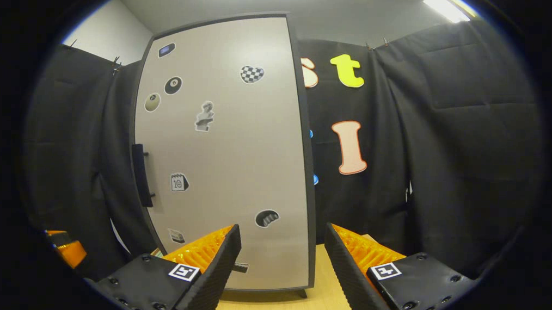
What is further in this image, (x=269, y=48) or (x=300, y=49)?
(x=300, y=49)

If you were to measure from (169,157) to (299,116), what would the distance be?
10.52 inches

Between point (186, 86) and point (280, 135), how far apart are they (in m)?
0.22

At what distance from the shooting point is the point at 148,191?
0.891 feet

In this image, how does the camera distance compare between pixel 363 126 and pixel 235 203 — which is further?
pixel 363 126

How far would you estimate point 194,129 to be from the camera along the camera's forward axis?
29.8 centimetres

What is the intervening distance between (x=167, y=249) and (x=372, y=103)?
3.880 ft

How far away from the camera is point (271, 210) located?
320 millimetres

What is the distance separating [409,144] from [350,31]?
100.2 cm

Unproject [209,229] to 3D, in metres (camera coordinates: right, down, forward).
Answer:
(-0.139, 0.175, 0.313)

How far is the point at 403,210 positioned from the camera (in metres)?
0.82

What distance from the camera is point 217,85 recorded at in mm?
296

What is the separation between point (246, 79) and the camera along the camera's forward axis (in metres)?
0.30

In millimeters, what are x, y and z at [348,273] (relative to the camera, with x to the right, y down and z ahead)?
(43, 82, 75)

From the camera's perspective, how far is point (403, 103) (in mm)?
754

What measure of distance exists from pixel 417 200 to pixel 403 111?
0.57 m

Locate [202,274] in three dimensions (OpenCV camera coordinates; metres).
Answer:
(-0.040, 0.072, 0.066)

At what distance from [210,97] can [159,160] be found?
0.17 meters

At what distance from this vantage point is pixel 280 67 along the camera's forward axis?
30.2cm

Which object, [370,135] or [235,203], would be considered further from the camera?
[370,135]

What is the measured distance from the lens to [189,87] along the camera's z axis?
0.29 meters
